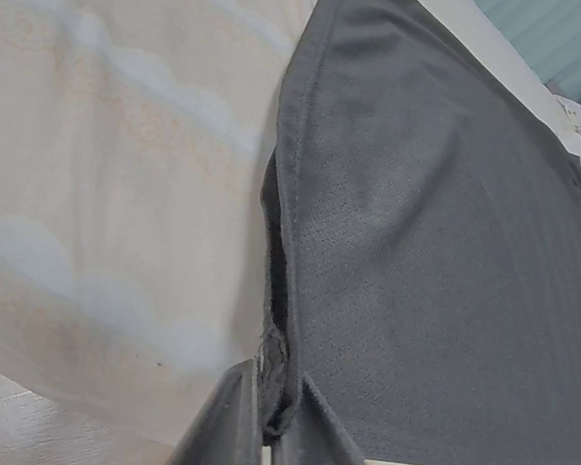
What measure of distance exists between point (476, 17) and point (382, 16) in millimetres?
817

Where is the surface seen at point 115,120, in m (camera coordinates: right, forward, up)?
(-0.056, 0.098, 0.035)

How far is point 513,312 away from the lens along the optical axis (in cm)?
19.1

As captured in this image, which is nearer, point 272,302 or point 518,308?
point 272,302

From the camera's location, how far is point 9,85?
0.079m

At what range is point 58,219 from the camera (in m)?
0.083

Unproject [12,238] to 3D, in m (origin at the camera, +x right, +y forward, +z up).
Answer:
(-0.075, 0.076, -0.003)

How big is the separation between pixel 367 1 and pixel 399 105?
0.125 meters

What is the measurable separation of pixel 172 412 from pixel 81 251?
60 mm

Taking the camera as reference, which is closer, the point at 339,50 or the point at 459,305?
the point at 459,305

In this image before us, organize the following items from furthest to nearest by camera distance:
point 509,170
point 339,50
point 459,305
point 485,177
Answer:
1. point 509,170
2. point 485,177
3. point 339,50
4. point 459,305

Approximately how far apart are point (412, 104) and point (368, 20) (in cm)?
8.1

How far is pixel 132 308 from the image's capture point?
9.0 centimetres

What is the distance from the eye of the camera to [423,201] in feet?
0.556

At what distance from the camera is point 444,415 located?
0.133 meters

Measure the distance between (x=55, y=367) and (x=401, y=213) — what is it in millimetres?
148

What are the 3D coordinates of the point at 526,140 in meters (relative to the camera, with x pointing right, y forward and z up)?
(0.281, 0.353, 0.102)

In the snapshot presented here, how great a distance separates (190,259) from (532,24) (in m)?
1.952

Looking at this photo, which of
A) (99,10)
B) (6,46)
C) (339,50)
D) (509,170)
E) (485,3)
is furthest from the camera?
(485,3)

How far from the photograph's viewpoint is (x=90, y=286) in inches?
3.37

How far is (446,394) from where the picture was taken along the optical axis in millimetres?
137

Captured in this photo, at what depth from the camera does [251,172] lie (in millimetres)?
122

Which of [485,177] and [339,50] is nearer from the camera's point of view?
[339,50]
